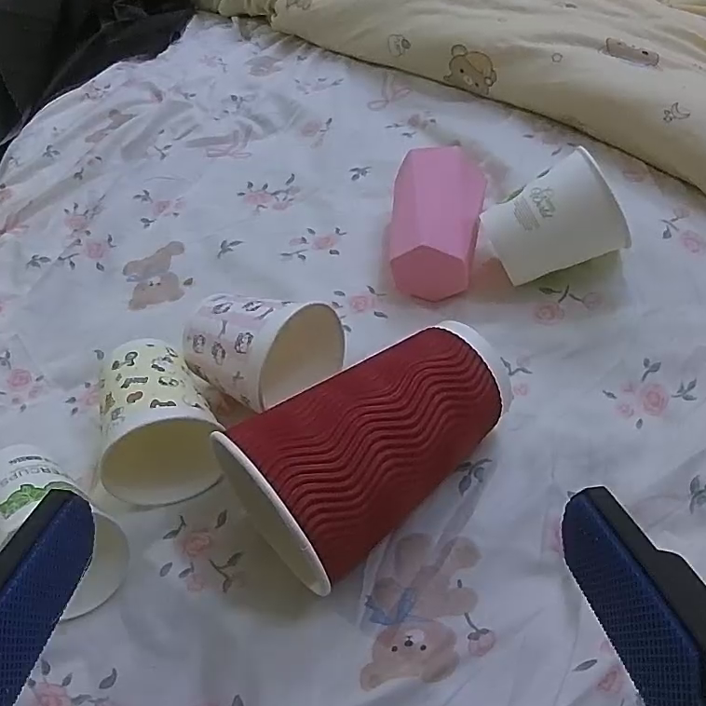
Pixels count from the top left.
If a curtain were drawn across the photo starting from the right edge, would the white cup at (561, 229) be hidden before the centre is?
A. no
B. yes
B
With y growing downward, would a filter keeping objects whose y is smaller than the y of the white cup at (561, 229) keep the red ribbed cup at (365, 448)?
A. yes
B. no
B
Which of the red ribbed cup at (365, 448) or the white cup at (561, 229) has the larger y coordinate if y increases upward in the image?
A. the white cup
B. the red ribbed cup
A
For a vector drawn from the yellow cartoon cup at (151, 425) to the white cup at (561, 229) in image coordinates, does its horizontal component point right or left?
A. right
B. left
A
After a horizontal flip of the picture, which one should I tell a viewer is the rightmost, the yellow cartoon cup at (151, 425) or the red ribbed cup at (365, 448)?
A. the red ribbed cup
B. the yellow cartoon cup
B
